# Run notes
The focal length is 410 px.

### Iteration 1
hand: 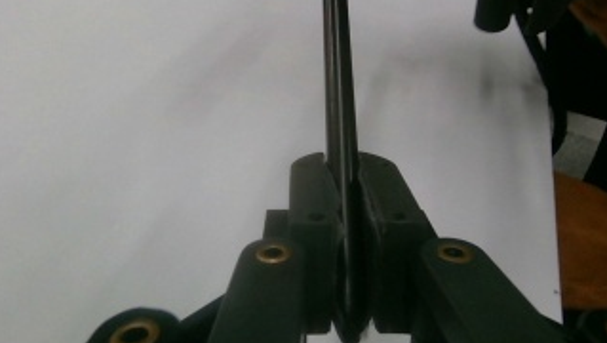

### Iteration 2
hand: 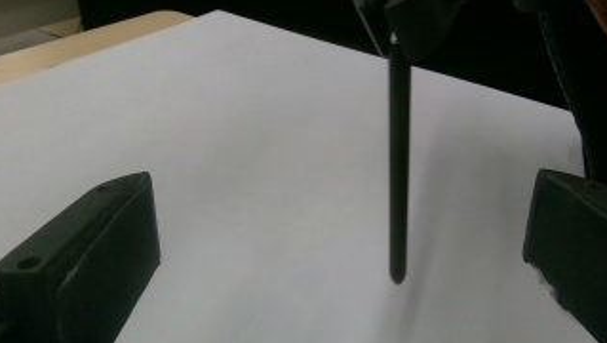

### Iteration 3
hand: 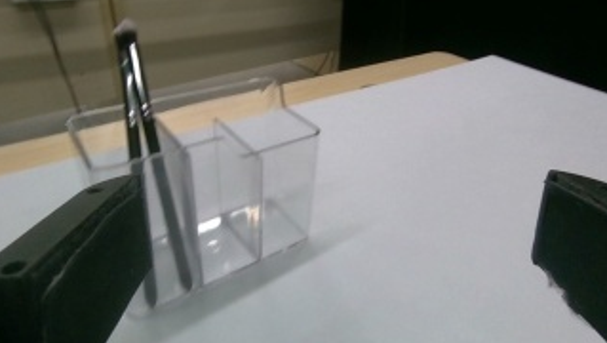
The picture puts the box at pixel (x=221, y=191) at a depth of twenty-two centimetres.
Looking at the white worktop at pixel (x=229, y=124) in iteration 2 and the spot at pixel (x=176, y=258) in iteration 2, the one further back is the white worktop at pixel (x=229, y=124) in iteration 2.
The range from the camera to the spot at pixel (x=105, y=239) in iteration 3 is seven centimetres.
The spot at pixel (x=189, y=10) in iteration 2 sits one hundred thirty-one centimetres from the camera.
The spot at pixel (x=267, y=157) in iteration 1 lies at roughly twenty-six centimetres from the camera.
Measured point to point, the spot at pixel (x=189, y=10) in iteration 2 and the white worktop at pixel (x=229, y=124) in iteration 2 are one hundred ten centimetres apart.
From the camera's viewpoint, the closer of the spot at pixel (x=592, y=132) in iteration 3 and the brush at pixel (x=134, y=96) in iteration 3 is the brush at pixel (x=134, y=96) in iteration 3.
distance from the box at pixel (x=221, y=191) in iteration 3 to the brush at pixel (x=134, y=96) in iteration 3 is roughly seven centimetres
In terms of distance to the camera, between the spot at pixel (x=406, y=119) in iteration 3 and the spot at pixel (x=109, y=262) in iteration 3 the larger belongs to the spot at pixel (x=406, y=119) in iteration 3.
